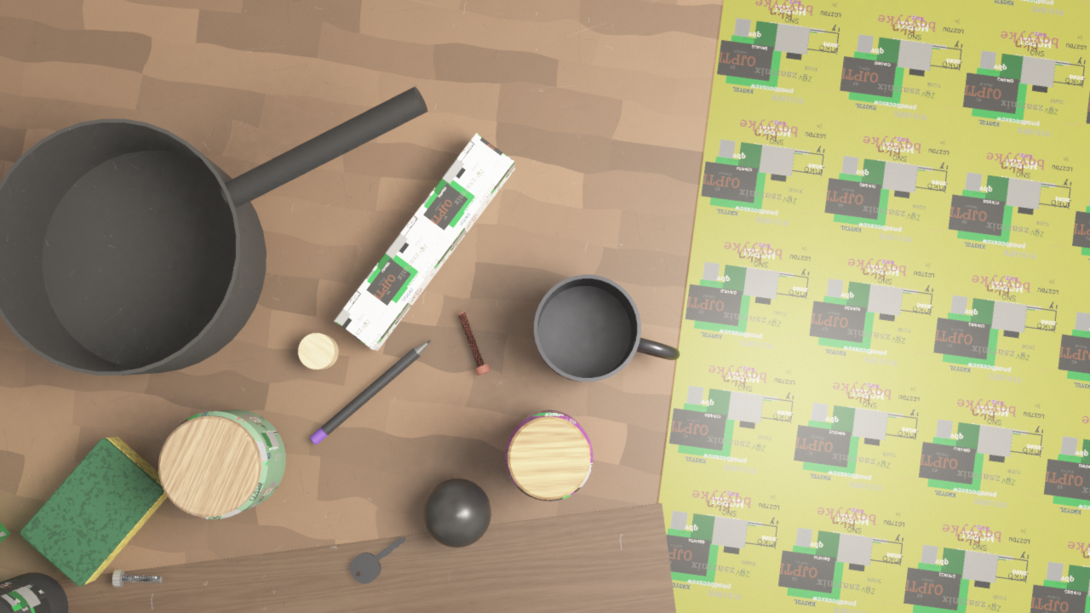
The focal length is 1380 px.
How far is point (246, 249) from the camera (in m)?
1.090
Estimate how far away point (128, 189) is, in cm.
117.7
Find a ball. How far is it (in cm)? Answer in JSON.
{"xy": [456, 512], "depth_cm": 110.8}
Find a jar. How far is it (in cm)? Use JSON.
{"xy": [548, 455], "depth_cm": 103.5}
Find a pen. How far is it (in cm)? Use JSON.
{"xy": [368, 393], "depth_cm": 116.2}
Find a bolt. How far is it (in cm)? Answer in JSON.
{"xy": [473, 346], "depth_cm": 116.5}
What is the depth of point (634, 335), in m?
1.113
